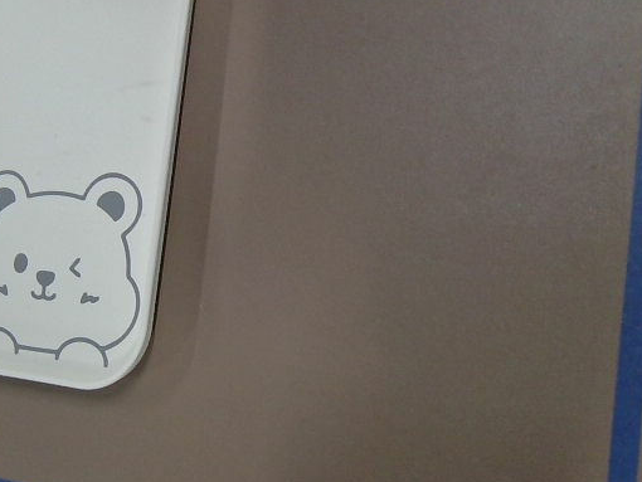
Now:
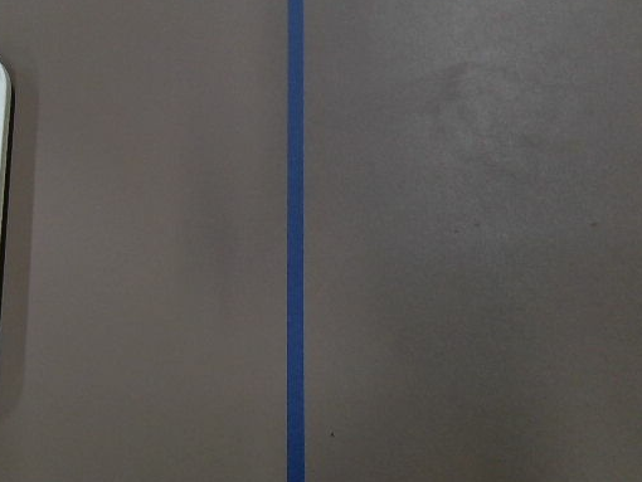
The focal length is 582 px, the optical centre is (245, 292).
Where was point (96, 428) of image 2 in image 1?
[300, 431]
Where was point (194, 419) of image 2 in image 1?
[454, 441]
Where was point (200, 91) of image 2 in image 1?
out of view
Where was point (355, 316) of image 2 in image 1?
out of view
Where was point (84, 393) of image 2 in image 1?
[285, 381]
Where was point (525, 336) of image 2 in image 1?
out of view
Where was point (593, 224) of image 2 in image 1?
out of view
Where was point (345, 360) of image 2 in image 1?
out of view
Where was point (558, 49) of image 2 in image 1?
out of view
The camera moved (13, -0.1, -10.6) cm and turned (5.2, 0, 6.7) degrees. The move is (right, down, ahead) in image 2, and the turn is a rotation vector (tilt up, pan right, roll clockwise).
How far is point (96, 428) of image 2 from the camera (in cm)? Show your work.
Match in image 1: (300, 431)
Lens distortion: small
Corrected for the turn = (300, 431) rotated by (-5.2, 0, -6.7) degrees = (321, 480)
Shift in x = 321 - 96 = 225 px
Pixels from centre = 321 - 245 = 76 px
Depth = (focal length · move right - pixels from centre · move ahead) / shift = (582 · 13 - 76 · (-10.6)) / 225 = (7566 - (-805.6)) / 225 = 8371.6 / 225 = 37.2 cm
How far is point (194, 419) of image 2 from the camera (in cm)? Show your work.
Match in image 1: (454, 441)
Lens distortion: small
Corrected for the turn = (454, 441) rotated by (-5.2, 0, -6.7) degrees = (479, 472)
Shift in x = 479 - 194 = 285 px
Pixels from centre = 479 - 245 = 234 px
Depth = (focal length · move right - pixels from centre · move ahead) / shift = (582 · 13 - 234 · (-10.6)) / 285 = (7566 - (-2480.4)) / 285 = 10046.4 / 285 = 35.3 cm
